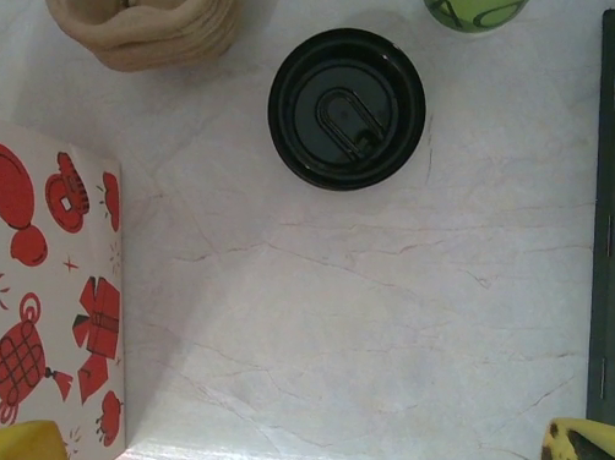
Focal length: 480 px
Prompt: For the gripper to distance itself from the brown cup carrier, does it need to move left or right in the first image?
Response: Right

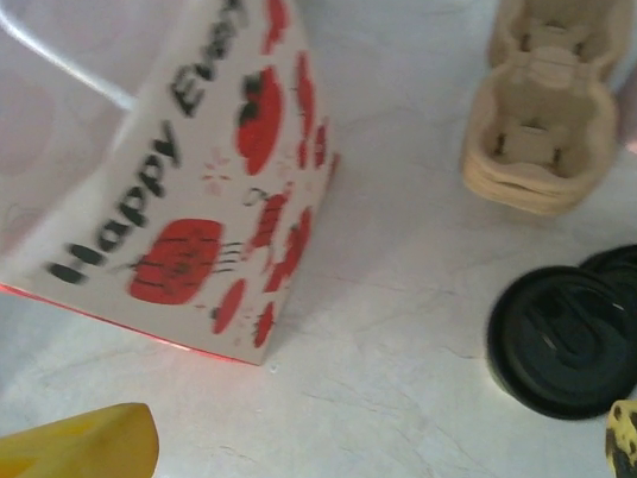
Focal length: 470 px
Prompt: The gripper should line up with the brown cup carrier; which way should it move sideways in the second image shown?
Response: Right

